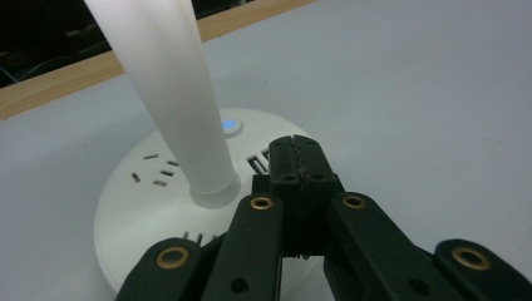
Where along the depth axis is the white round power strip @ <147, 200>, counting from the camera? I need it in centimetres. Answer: 12.7cm.
